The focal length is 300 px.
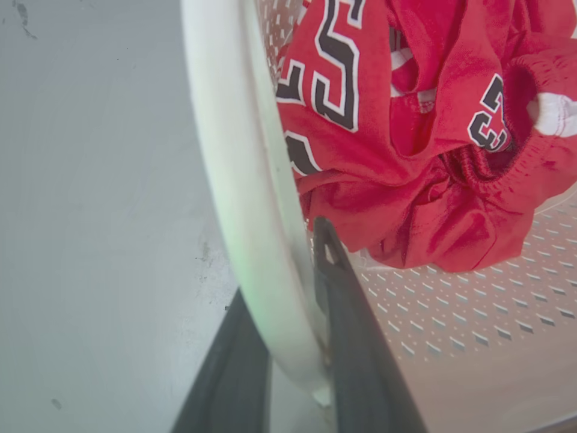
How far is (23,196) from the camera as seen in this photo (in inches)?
12.92

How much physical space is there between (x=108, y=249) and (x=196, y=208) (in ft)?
0.347

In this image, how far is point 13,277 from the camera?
34.0 centimetres

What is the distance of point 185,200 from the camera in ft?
1.071

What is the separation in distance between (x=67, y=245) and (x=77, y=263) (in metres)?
0.023

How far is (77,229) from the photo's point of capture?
33.0 cm

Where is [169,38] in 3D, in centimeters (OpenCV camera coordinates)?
(-12.1, -18.1, 29.8)

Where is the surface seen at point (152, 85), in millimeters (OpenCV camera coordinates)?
(-142, -137, 310)

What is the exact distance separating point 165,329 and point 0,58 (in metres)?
0.337

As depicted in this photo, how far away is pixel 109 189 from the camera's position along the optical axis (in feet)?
1.072

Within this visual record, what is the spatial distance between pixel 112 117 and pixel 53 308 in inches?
8.79

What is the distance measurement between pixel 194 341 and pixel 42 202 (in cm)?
22.4

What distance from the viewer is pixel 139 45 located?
30.2 cm

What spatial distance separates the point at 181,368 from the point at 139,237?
156 mm

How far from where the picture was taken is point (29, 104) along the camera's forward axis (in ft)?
1.025

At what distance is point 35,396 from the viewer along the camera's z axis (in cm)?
35.1

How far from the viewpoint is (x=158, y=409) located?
1.138 ft

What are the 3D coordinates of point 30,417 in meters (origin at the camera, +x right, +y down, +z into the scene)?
(-0.306, 0.238, 0.355)
